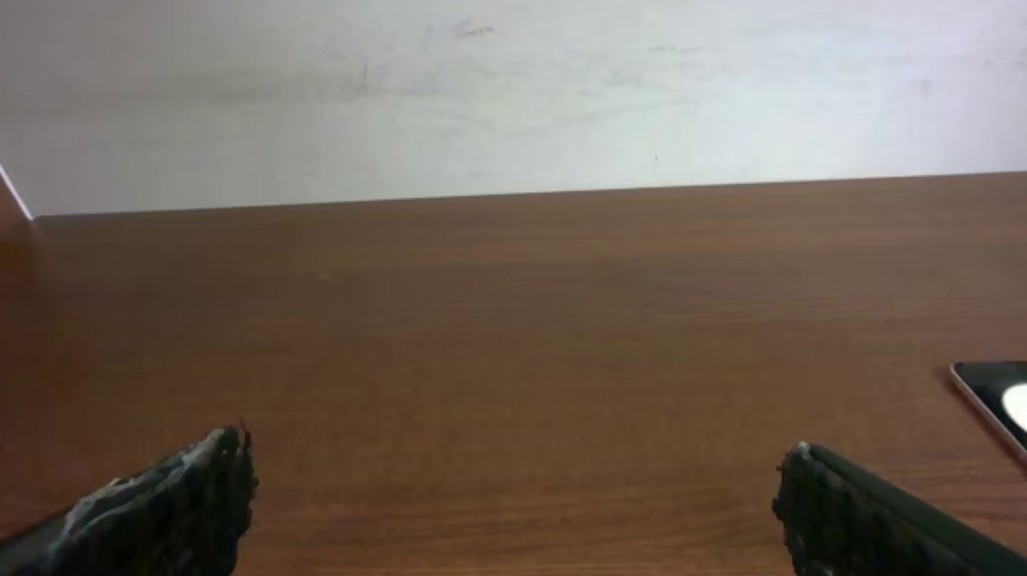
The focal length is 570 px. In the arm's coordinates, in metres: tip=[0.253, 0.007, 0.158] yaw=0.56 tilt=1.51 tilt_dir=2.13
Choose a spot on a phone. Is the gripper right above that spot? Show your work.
Phone: pixel (1017, 379)
Going straight down, the gripper lands: below the picture
Offset right in the picture ≈ 0.284 m
Offset up in the picture ≈ 0.194 m
Picture right, in the arm's axes = (cos(yaw), sin(yaw)) = (cos(0.56), sin(0.56)) = (0.847, 0.531)
Picture up, in the arm's axes = (-sin(yaw), cos(yaw)) = (-0.531, 0.847)
Move = offset right × picture right + offset up × picture up = 0.284 × (0.847, 0.531) + 0.194 × (-0.531, 0.847) = (0.138, 0.315) m
Goal = tip + move = (0.253, 0.007) + (0.138, 0.315) = (0.391, 0.322) m
Distance to move = √(0.138² + 0.315²) = 0.344 m
Lined up (within 0.02 m)? 0.344 ≥ 0.02, so no
